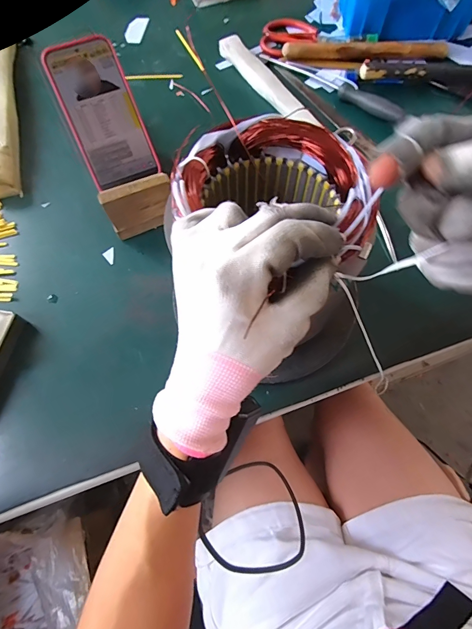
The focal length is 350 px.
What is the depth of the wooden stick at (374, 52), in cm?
53.4
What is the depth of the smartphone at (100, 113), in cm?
41.3
